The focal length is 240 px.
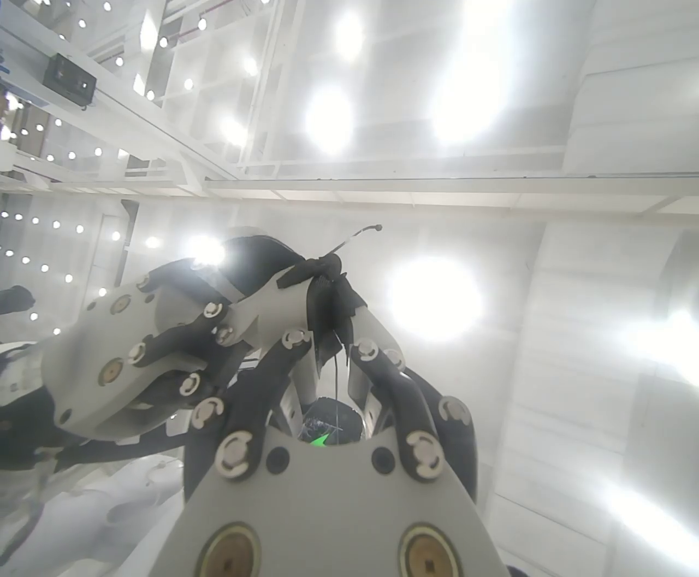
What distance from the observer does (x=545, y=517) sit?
2566 mm

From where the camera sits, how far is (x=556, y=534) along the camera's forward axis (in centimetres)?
251.0

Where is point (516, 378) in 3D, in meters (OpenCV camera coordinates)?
(2.119, 1.078, 2.863)

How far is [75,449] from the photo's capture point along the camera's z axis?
0.13 m

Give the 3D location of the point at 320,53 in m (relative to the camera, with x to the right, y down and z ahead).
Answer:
(-0.242, -3.646, 3.806)

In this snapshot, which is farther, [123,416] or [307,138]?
[307,138]

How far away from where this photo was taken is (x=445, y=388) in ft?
10.34

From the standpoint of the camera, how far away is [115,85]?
13.142ft

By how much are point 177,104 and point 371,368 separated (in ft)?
21.98

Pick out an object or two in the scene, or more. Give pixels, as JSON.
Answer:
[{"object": "zip tie", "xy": [356, 235]}]

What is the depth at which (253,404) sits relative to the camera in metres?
0.07

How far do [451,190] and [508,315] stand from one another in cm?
168.6

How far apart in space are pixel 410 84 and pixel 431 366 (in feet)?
12.59

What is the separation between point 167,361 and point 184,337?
0.51 inches

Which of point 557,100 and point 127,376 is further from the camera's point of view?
point 557,100

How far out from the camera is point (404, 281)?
3544mm

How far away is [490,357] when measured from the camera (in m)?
3.00
